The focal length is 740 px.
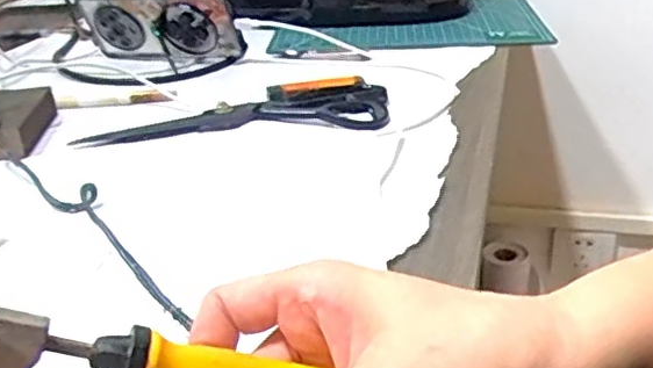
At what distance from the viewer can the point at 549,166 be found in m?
1.039

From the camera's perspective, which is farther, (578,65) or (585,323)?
(578,65)

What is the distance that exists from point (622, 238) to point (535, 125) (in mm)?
215

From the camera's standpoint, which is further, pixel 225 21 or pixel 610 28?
pixel 610 28

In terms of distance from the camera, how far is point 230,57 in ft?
2.395

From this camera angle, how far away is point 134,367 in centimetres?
22.6

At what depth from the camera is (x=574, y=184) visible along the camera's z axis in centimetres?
104.5

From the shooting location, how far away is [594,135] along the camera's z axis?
3.366 ft

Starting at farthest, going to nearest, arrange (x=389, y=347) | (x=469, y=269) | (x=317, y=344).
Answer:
(x=469, y=269) > (x=317, y=344) > (x=389, y=347)

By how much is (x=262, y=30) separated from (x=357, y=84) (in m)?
0.151

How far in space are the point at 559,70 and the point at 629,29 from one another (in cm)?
10.1

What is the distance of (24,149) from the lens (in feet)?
1.769

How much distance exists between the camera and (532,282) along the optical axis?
1.069 metres

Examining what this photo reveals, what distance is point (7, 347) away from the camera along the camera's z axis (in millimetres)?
216

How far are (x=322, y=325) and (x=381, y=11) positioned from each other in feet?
2.104

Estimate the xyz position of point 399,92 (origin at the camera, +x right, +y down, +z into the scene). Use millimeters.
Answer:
(70, -88, 710)

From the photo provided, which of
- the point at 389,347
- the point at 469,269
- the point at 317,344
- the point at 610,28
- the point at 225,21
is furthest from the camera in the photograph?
the point at 610,28

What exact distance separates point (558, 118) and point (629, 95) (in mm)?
98

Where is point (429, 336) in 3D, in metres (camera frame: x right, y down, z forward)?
(0.031, 0.046, 0.226)

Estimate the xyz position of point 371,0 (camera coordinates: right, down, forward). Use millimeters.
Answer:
(50, -206, 831)

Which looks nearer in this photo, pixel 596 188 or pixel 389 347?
pixel 389 347

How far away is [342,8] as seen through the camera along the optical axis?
2.712 feet

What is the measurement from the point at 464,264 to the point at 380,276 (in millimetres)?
151
